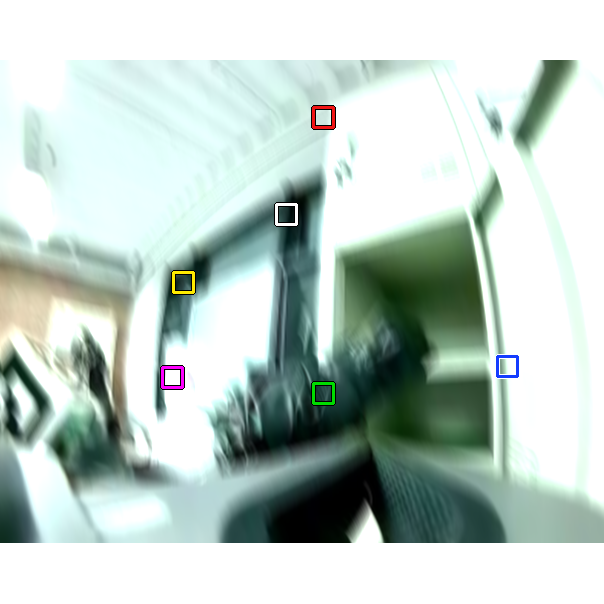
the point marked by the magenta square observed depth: 1.35m
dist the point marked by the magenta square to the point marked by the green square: 1.48m
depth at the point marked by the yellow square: 3.54m
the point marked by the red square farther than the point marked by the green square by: 1.22m
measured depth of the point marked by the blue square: 0.19m
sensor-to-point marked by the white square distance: 1.81m
